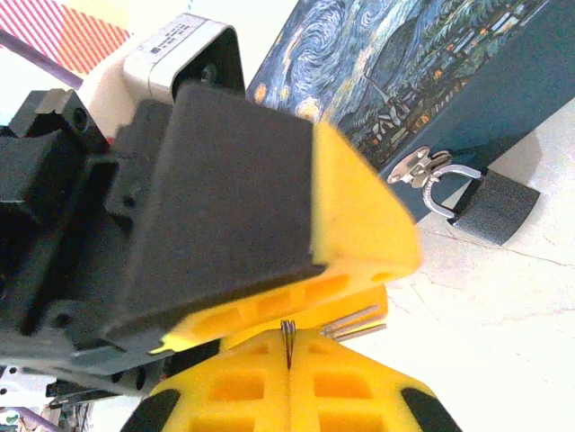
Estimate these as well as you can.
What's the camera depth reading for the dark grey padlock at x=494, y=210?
Looks like 0.165 metres.
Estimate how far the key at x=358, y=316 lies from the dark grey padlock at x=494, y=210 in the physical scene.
0.095 metres
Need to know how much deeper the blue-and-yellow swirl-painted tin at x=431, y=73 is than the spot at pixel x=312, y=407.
Around 0.081 metres, I think.
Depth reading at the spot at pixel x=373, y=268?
Around 0.070 metres.
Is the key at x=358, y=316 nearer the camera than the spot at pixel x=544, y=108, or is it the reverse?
The key at x=358, y=316 is nearer.
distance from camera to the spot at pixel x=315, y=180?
Its depth is about 0.068 metres.
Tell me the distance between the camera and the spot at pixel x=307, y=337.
It's 0.085 metres away.
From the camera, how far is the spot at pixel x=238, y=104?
The spot at pixel x=238, y=104 sits about 0.076 metres away.
